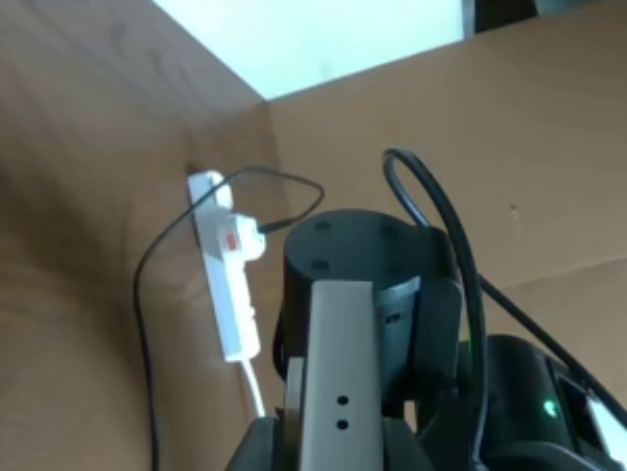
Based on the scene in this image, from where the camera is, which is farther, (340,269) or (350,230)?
(350,230)

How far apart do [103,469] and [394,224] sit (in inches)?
12.03

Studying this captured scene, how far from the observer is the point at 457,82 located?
1.10 metres

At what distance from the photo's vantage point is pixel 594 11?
1.04 meters

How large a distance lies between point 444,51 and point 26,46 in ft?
2.49

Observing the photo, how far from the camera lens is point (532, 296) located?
1049 millimetres

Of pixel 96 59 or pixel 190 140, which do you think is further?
pixel 190 140

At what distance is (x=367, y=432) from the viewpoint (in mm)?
83

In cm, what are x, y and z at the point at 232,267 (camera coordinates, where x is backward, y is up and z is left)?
(-74.7, -3.5, 8.7)

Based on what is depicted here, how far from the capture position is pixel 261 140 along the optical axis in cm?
110.9

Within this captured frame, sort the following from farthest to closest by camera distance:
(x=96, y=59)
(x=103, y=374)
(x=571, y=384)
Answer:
(x=96, y=59), (x=103, y=374), (x=571, y=384)

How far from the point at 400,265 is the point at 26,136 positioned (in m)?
0.33

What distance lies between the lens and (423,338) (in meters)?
0.27

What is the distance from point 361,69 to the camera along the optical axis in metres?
1.15

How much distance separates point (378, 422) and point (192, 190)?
69.6 centimetres

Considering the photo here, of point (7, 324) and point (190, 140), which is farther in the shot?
point (190, 140)

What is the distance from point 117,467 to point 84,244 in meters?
0.17

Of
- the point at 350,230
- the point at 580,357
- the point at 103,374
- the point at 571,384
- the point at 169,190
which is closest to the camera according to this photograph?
the point at 350,230

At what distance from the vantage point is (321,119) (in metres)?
1.17

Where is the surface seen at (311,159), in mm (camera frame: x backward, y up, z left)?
(-1168, 132, 2)

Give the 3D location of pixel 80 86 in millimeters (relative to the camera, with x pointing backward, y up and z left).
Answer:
(-575, 125, 195)

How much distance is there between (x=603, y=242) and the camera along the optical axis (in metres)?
1.02

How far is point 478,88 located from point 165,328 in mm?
698
